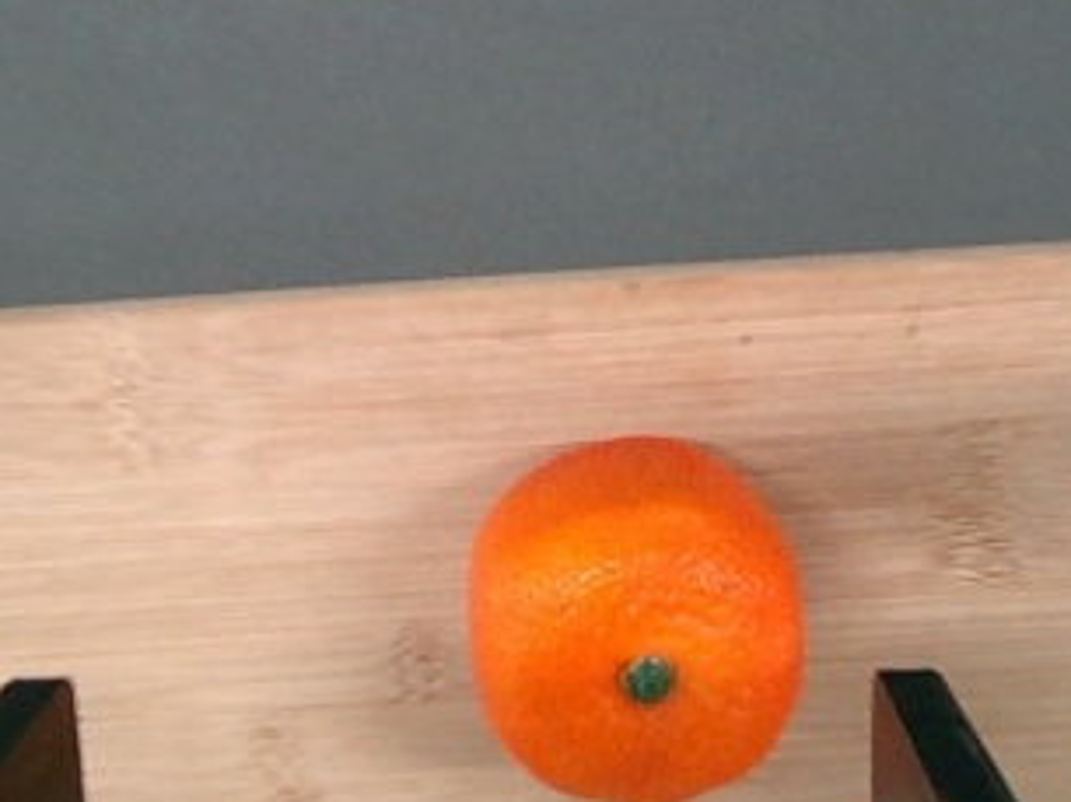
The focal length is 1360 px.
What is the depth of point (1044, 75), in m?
0.294
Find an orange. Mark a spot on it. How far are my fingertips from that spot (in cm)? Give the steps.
Where the fingertips would meet: at (481, 763), depth ≈ 16.4 cm
Orange: at (638, 600), depth ≈ 24.0 cm
Ahead = object depth − fingertip depth = 24.0 − 16.4 = 7.6 cm
Right of the fingertips ≈ 2.3 cm
Down from the fingertips ≈ 0.0 cm
Distance = √(ahead² + right² + down²) = √(7.6² + 2.3² + 0.0²) = 7.9 cm
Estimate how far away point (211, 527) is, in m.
0.297
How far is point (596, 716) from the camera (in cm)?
24.1
